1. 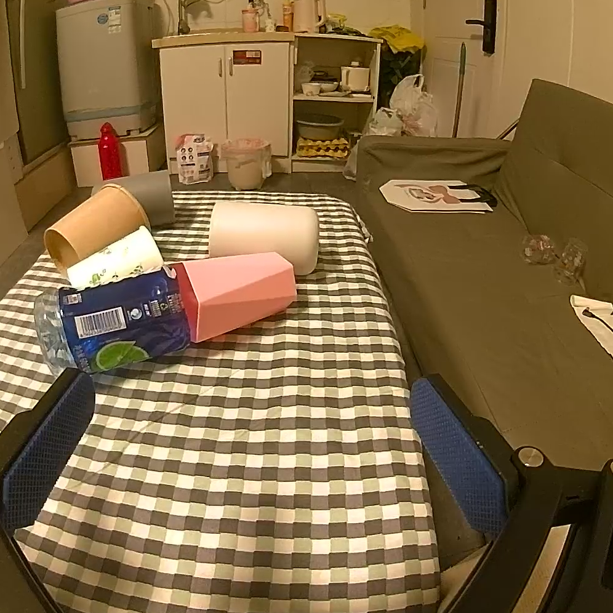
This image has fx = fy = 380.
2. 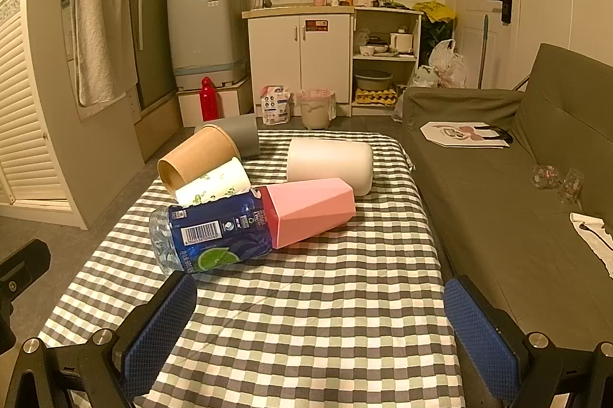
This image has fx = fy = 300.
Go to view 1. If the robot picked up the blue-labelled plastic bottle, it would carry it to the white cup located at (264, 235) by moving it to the right in the frame.
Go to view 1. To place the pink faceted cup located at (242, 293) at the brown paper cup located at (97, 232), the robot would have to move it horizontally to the left in the image.
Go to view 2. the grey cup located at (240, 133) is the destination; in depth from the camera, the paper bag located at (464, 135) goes closer
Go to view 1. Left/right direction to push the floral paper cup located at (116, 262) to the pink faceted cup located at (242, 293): right.
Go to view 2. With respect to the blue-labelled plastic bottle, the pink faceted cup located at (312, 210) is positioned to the right in the frame.
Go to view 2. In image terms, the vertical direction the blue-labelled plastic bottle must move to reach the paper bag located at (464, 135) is up.
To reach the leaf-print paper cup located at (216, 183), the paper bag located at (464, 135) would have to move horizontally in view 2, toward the left.
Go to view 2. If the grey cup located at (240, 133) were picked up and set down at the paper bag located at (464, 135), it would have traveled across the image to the right.
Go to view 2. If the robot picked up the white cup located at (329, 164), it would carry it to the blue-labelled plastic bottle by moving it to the left in the frame.
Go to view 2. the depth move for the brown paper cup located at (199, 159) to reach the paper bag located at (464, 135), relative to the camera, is farther
